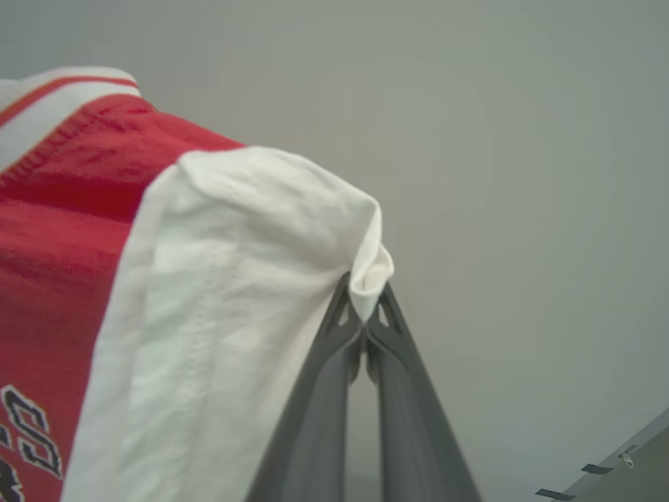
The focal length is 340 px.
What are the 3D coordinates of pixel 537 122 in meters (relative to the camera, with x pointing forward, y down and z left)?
(0.278, -0.109, -0.172)

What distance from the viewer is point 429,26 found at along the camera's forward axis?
0.868 feet

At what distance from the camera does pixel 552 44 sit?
0.842 ft

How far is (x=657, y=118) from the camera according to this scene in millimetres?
263

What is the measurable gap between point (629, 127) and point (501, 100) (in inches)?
4.41

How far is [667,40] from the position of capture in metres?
0.243

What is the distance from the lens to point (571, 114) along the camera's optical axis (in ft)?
0.893

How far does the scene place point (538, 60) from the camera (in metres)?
0.261

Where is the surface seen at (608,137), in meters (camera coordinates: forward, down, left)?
(0.275, -0.097, -0.233)

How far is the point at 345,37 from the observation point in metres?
0.275

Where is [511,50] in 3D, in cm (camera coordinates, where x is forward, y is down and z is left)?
(26.1, -16.0, -14.1)

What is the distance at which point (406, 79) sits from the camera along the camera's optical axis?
280mm

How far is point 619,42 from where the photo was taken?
0.249 meters
